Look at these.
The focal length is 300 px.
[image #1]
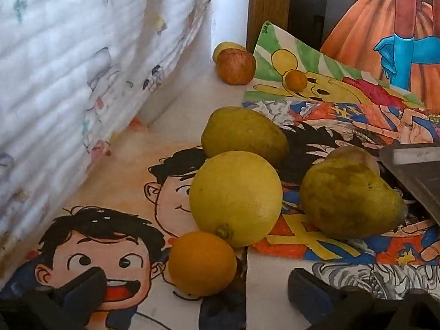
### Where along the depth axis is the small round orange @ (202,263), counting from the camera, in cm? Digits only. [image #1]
14.6

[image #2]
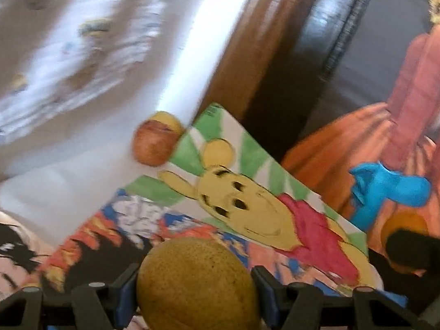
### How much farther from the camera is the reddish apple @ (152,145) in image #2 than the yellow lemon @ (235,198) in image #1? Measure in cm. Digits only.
24.5

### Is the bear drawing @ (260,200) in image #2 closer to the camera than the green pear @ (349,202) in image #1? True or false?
False.

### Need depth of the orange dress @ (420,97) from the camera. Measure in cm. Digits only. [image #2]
56.4

